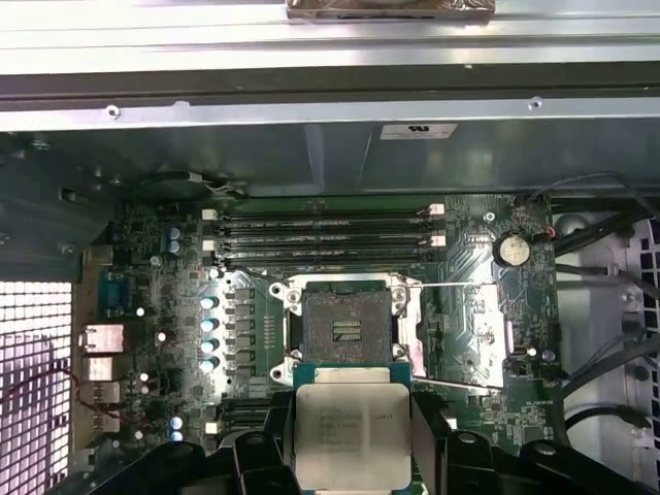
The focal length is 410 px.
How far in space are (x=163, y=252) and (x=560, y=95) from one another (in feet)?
0.801

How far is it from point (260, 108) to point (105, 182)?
134 millimetres

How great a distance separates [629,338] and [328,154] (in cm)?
25.3

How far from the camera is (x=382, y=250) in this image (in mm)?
277

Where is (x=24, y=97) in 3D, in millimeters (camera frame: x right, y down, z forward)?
(-99, -51, 133)

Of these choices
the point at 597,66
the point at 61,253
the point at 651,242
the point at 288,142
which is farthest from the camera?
the point at 651,242

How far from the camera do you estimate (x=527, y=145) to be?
188 mm

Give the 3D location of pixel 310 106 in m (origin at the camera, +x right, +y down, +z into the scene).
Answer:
(-0.005, -0.047, 0.132)

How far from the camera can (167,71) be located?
5.22 inches

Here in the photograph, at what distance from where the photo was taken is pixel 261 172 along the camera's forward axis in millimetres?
227

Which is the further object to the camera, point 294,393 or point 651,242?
point 651,242

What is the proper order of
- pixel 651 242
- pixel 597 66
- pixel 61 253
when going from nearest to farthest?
1. pixel 597 66
2. pixel 61 253
3. pixel 651 242

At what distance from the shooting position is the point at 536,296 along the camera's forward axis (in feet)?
0.904

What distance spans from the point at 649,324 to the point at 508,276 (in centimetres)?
10.2

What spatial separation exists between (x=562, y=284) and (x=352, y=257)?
0.154 meters

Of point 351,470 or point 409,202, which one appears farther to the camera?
point 409,202

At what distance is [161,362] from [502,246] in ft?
0.790

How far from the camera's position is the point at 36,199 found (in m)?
0.176

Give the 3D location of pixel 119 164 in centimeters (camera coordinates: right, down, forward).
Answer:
(-10.3, -4.3, 20.0)

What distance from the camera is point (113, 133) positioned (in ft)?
0.457

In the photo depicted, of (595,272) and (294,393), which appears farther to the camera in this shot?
(595,272)

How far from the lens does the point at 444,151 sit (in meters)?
0.198

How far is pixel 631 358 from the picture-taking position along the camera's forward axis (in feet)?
0.701
